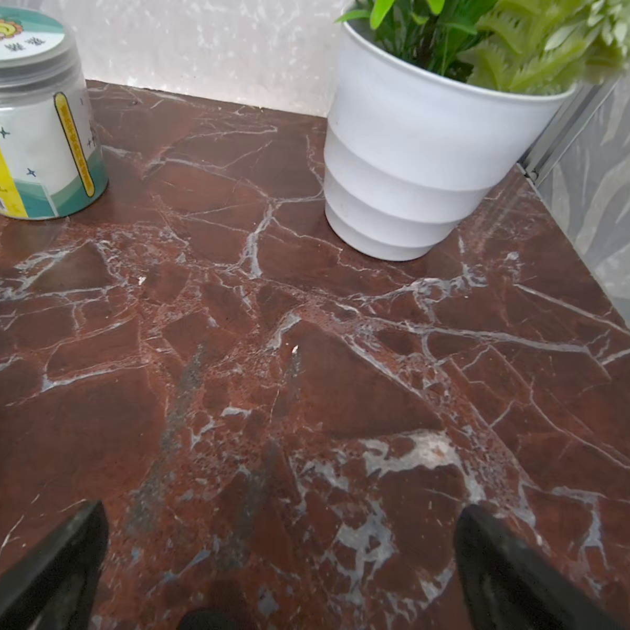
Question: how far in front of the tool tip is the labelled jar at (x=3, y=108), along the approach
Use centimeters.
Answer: That'd be 14.5 cm.

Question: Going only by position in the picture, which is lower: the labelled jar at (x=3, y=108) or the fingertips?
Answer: The fingertips are lower in the picture.

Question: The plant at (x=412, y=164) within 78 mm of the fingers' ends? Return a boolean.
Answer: false

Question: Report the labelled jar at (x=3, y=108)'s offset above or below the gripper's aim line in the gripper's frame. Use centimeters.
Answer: Go 9.6 cm up.

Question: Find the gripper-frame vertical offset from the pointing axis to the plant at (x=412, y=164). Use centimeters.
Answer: It's 7.2 cm up in the gripper's frame.

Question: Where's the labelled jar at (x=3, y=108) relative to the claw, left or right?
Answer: It's left for the labelled jar at (x=3, y=108).

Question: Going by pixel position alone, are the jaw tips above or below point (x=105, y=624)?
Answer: In the photo, the jaw tips are above point (x=105, y=624).

